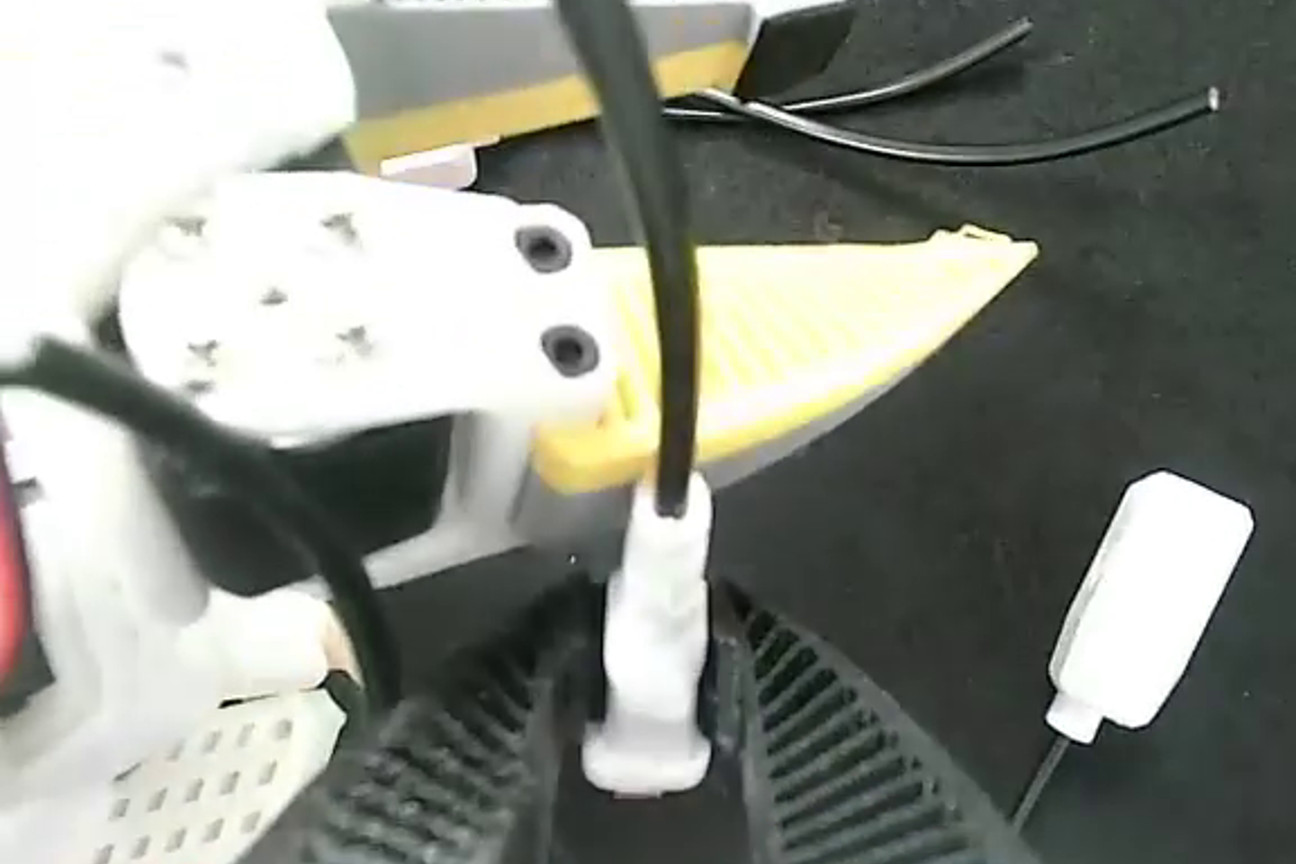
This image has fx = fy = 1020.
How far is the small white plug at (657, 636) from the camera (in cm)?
11.9
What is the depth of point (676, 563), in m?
0.106
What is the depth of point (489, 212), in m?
0.094
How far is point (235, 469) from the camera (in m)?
0.078
